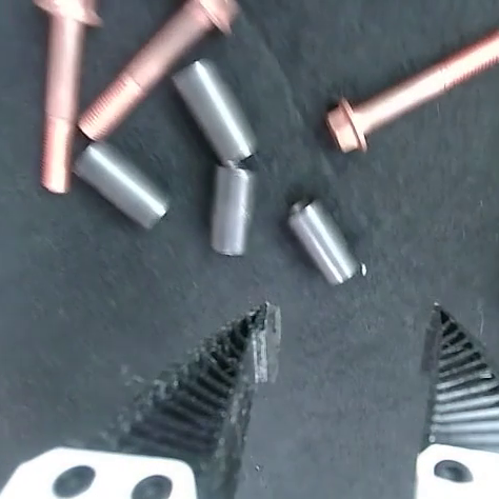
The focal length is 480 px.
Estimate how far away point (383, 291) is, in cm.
23.5
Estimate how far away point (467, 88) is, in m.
0.208
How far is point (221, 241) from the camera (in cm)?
21.1
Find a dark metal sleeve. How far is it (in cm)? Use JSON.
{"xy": [103, 167], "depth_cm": 19.6}
